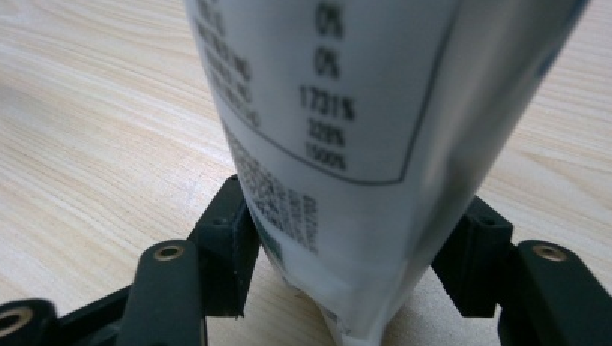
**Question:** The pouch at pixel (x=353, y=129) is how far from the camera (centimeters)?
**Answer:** 4.0 centimeters

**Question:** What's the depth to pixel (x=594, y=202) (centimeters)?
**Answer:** 13.4 centimeters

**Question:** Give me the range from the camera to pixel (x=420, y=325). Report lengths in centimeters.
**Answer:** 10.7 centimeters

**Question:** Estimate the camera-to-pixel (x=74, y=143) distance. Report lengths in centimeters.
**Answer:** 16.4 centimeters

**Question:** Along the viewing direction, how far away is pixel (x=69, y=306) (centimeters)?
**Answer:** 11.4 centimeters

